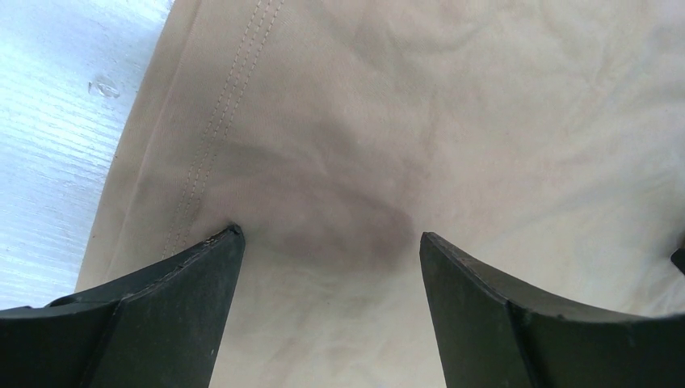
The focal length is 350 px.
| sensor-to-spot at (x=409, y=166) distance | 0.164 m |
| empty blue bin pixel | not found |
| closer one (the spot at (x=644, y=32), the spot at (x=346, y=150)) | the spot at (x=346, y=150) |
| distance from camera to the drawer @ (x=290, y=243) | no drawer in view |
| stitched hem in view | yep |
